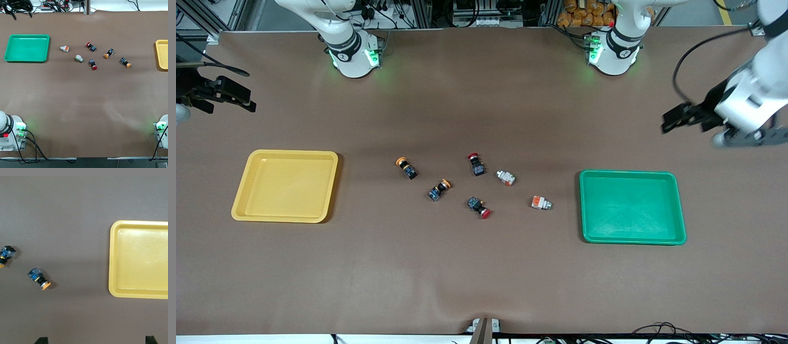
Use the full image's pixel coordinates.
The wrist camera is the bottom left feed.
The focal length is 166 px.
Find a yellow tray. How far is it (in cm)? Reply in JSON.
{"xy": [158, 224], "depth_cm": 53.5}
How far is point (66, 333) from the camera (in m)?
0.671
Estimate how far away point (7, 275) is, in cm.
61.9
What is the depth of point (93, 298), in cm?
63.0
